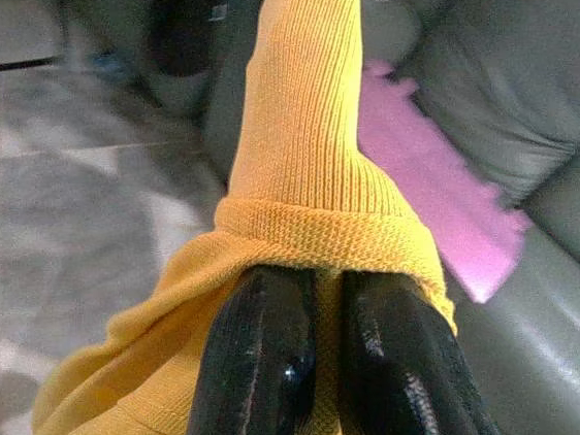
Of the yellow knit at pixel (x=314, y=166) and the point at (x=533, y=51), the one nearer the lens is the yellow knit at pixel (x=314, y=166).
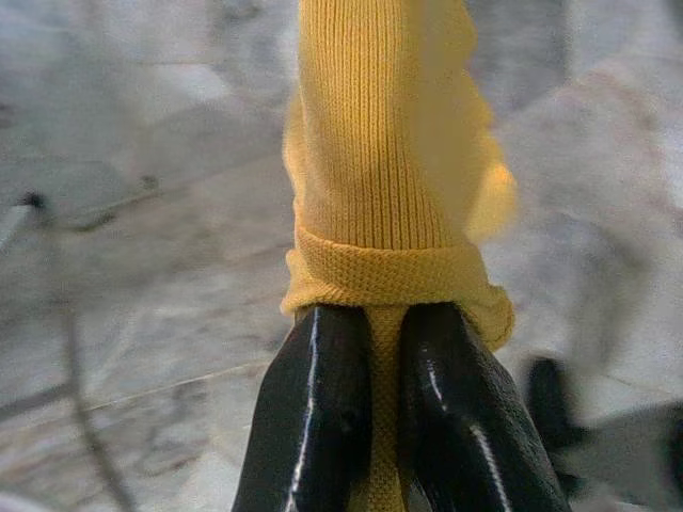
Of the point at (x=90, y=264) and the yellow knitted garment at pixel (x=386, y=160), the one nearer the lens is the yellow knitted garment at pixel (x=386, y=160).
